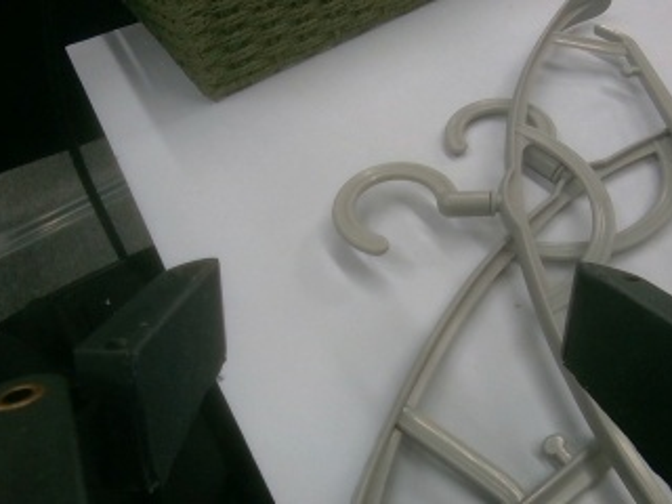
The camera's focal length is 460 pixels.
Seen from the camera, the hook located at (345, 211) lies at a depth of 9.3 inches.
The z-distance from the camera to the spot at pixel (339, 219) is 9.1 inches.
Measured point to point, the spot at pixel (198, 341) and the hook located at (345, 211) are 6.2 inches apart.
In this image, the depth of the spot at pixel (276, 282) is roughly 9.4 inches.
